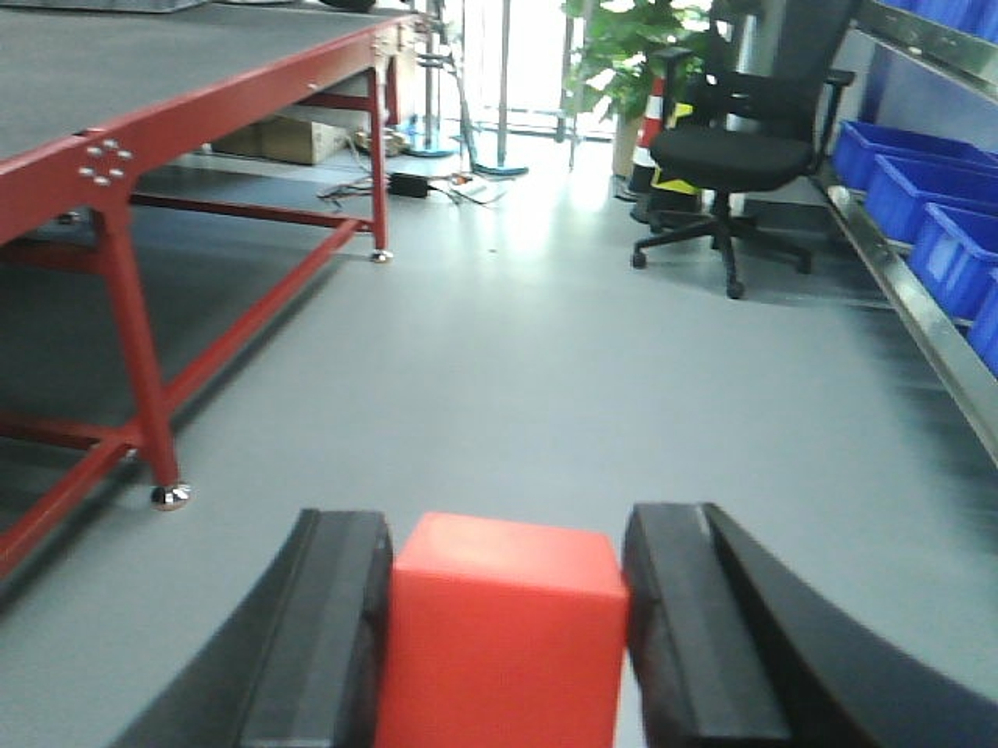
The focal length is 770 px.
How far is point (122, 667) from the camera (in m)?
1.261
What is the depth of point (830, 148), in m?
2.814
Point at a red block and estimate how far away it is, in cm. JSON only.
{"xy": [507, 619], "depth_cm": 9.7}
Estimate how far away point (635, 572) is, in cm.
10.1
